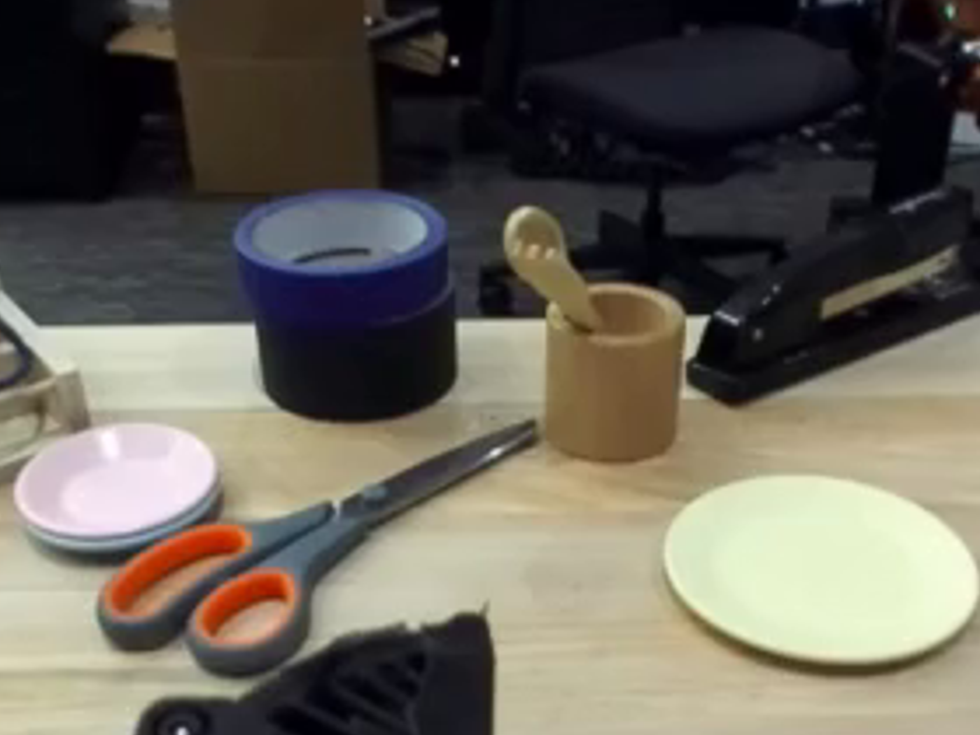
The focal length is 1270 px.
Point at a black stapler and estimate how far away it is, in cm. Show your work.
Location: (873, 288)
Endpoints: (811, 245), (858, 358)
Size in the image = √((858 − 811)² + (358 − 245)²) = 122 px
Actual size ≈ 6.0 cm
Depth = focal length × actual size / size in the image = 1270 × 6.0 / 122 = 62.5 cm
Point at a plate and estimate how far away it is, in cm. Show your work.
Location: (820, 568)
Endpoints: (666, 570), (974, 570)
Size in the image = 974 − 666 = 308 px
Actual size ≈ 11.4 cm
Depth = focal length × actual size / size in the image = 1270 × 11.4 / 308 = 47.0 cm
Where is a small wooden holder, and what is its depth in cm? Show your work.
Location: (617, 365)
Endpoints: (611, 460), (617, 285)
Size in the image = √((617 − 611)² + (460 − 285)²) = 175 px
Actual size ≈ 7.8 cm
Depth = focal length × actual size / size in the image = 1270 × 7.8 / 175 = 56.6 cm
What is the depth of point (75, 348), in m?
0.638
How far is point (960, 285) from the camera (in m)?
0.659
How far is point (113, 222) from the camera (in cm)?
297.7
